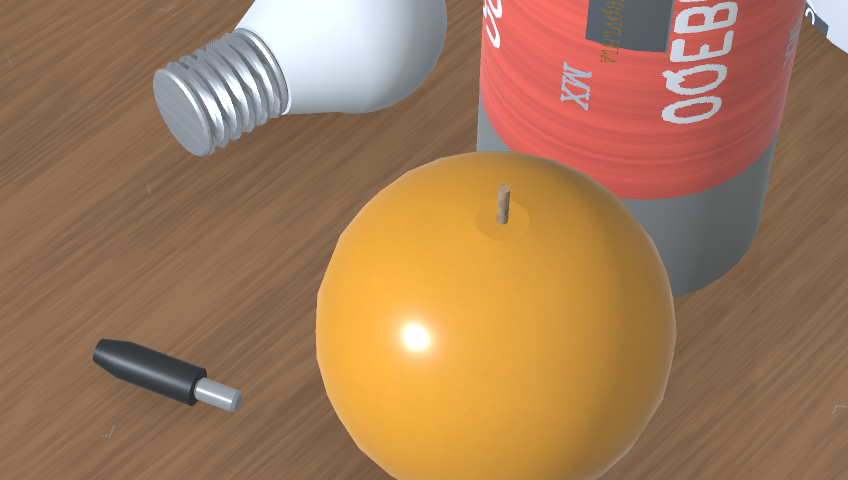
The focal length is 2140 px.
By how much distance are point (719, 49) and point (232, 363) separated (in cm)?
14.4

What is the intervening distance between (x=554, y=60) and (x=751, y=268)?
0.096 metres

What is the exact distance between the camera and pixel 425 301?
451 millimetres

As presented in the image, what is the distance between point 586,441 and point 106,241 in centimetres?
15.5

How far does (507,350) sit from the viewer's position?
17.60 inches

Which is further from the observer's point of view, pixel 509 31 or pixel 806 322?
pixel 806 322

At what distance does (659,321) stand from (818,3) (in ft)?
0.528

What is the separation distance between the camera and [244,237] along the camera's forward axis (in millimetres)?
553

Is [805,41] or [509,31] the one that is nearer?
[509,31]

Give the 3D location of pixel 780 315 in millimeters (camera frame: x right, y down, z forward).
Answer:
(90, 19, 539)

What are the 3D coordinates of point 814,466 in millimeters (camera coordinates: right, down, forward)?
(93, 54, 509)

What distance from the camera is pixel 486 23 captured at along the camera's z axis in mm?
509

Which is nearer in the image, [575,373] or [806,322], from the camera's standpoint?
[575,373]

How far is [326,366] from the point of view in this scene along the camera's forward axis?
47.3 cm

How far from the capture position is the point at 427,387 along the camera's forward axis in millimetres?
451

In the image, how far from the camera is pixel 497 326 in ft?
1.468

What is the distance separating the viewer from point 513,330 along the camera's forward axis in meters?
0.447
